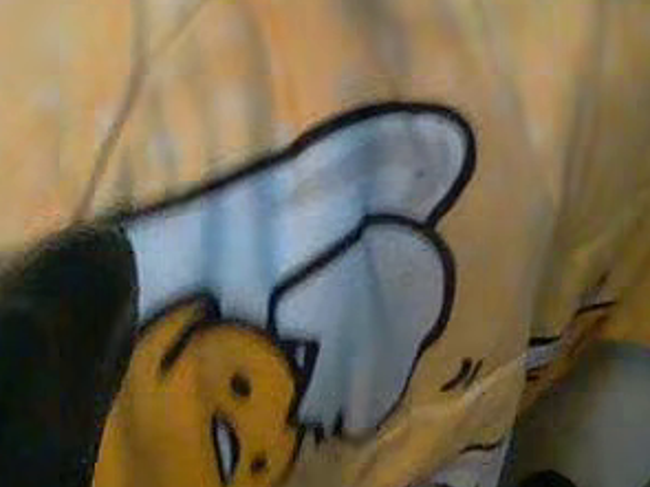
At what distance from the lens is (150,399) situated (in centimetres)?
28.1

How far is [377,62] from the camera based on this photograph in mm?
311

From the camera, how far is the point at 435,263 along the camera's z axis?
1.113 ft

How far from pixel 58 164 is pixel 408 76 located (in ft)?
0.40

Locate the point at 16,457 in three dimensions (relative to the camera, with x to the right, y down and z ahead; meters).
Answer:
(-0.024, 0.017, 0.072)

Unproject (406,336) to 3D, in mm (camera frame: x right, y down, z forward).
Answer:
(32, 36, 352)

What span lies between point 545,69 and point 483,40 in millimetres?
30

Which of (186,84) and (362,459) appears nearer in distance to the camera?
(186,84)

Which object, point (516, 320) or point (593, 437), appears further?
point (593, 437)

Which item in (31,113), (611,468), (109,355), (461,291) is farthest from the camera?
(611,468)

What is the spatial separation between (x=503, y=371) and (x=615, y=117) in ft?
0.43

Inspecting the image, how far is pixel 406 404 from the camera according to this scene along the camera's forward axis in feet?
1.29

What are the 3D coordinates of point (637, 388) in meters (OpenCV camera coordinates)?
(0.305, 0.141, 0.879)

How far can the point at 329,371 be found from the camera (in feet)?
1.07

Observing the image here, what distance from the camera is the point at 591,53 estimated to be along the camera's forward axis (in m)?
0.35

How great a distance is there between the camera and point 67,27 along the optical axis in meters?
0.29

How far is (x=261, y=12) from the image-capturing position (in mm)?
304

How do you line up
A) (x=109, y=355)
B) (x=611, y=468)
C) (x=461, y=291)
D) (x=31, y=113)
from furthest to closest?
(x=611, y=468)
(x=461, y=291)
(x=31, y=113)
(x=109, y=355)

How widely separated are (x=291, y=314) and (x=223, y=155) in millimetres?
59

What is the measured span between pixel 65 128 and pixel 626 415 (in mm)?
724

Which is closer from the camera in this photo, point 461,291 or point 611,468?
point 461,291

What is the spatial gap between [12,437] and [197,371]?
0.22 meters

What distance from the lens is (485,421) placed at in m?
0.45
